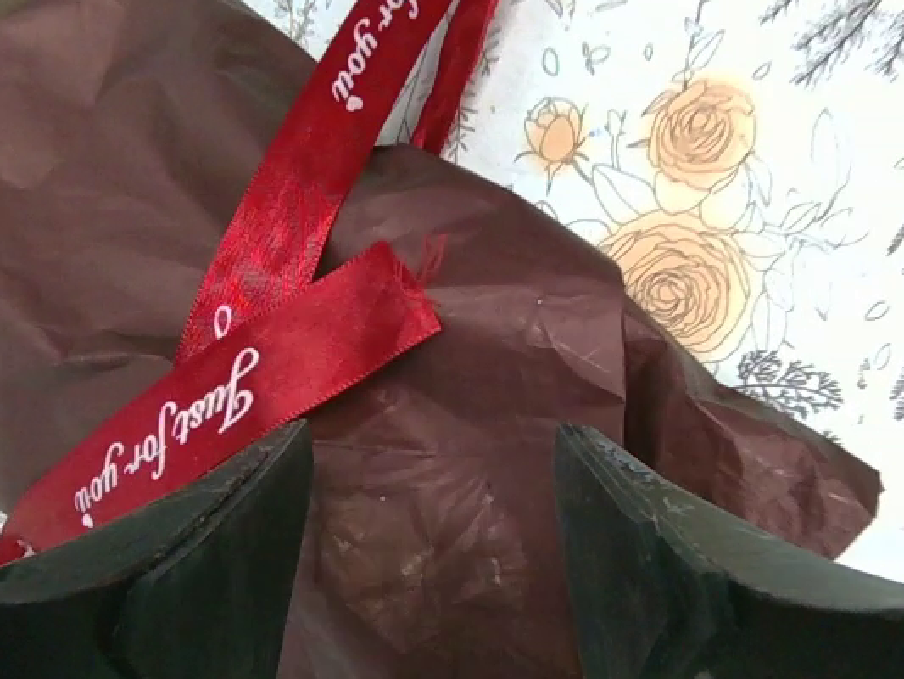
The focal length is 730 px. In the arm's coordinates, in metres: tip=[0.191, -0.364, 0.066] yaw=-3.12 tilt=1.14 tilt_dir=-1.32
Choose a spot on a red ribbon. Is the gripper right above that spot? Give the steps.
Red ribbon: pixel (292, 335)
Where the gripper would land: (450, 446)
Gap right in the image ~ -0.032 m
Gap up in the image ~ 0.025 m
Image right, in the arm's axes = (cos(yaw), sin(yaw)) = (cos(-3.12), sin(-3.12)) = (-1.000, -0.022)
Image up, in the arm's axes = (-sin(yaw), cos(yaw)) = (0.022, -1.000)
Move = gap right * image right + gap up * image up = -0.032 * (-1.000, -0.022) + 0.025 * (0.022, -1.000) = (0.033, -0.024) m
Goal = tip + move = (0.191, -0.364) + (0.033, -0.024) = (0.224, -0.388) m
Length of the move = sqrt(0.033**2 + (-0.024)**2) = 0.041 m
Lined up (within 0.02 m)? 0.041 >= 0.02, so no
